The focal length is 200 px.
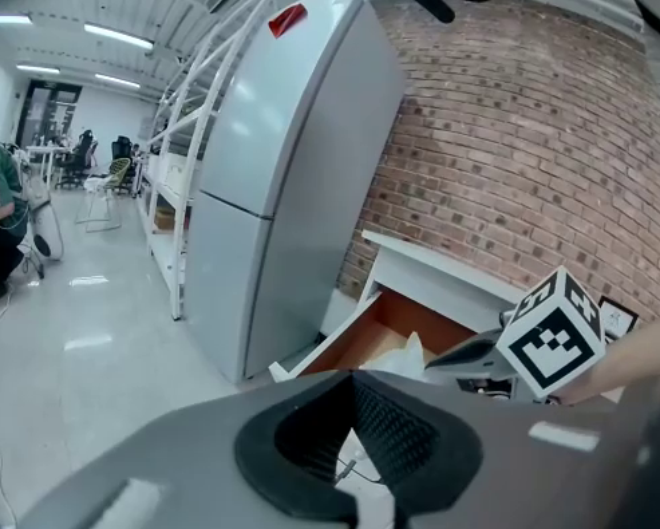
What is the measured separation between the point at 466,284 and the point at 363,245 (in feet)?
2.429

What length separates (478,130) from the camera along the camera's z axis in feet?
2.176

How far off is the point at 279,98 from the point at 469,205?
2.608 ft

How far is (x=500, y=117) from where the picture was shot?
0.598 m

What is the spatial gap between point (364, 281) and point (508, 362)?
2.931 feet

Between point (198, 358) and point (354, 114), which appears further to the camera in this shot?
point (198, 358)

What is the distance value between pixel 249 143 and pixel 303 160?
0.567 ft

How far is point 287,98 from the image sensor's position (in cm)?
46.3

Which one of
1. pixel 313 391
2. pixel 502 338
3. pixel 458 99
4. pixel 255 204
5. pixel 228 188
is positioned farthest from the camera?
pixel 458 99

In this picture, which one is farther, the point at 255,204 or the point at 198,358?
the point at 198,358

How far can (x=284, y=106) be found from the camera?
0.469 meters

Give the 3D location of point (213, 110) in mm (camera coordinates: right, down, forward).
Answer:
(-514, -656, 710)

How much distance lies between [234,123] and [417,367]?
847 mm

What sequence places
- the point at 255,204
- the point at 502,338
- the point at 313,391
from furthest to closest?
the point at 255,204
the point at 502,338
the point at 313,391

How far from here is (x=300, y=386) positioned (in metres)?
0.085

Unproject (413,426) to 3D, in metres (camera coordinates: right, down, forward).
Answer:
(0.028, 0.059, 0.056)

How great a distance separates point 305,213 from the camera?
2.179 ft

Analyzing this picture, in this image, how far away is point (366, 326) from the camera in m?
0.446

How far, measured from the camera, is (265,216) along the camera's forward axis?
541mm

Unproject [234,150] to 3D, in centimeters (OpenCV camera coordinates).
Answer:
(-31.2, -36.5, 59.2)

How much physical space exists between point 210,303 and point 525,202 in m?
1.313

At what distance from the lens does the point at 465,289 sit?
0.979ft
